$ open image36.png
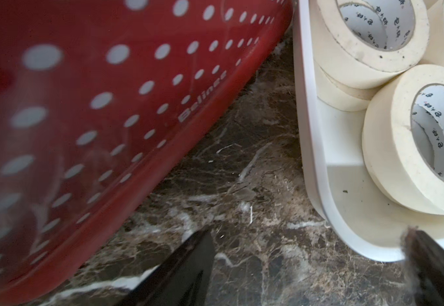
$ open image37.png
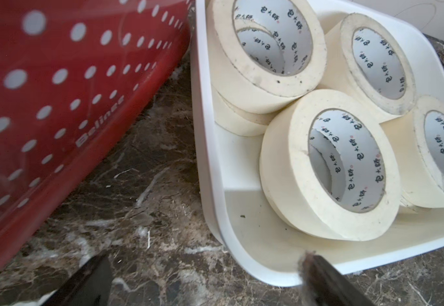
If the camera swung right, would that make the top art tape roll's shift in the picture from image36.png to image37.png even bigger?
yes
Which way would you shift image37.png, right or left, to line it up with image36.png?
right
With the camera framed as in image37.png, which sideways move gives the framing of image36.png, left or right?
left
